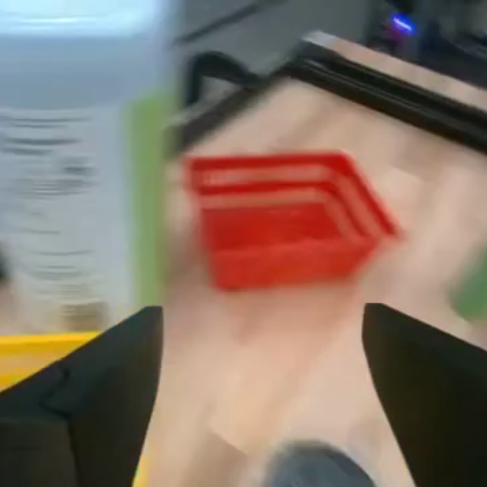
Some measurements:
To get the tool pointing straight at the container at [46, 68], which way do I go and by how much?
7.9cm to the left, 6.3cm up

If the end effector travels 10cm straight along where it's pointed, does it stop short of the container at [46, 68]? Yes or no?
no

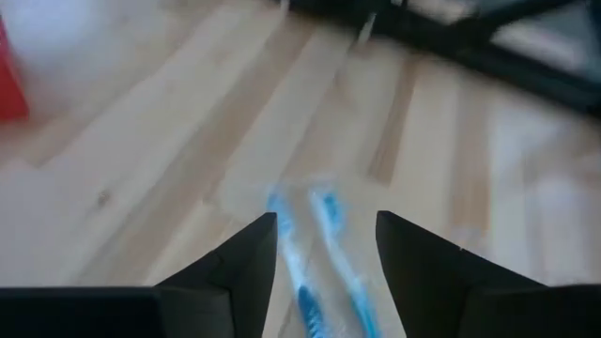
If the end effector travels 27cm straight along where it's pointed, does it stop short of the blue-and-white toothbrush-like stick at [329, 210]? Yes or no?
no

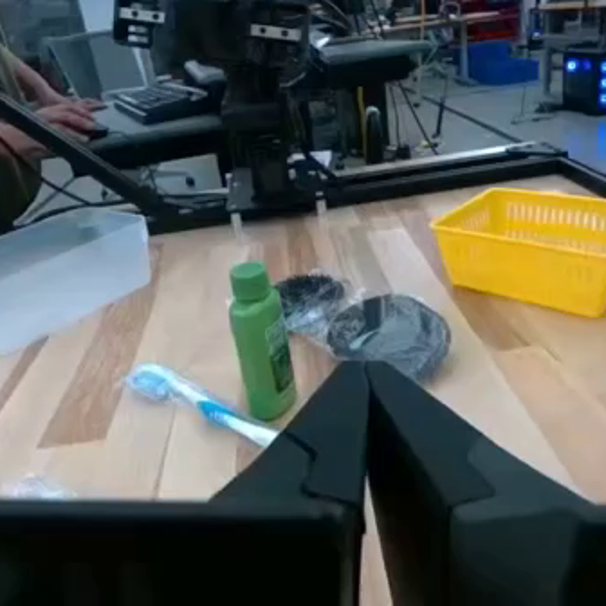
If the end effector travels 30cm straight along where it's pointed, does it stop short of the round cap at [249, 275]? Yes or no?
no

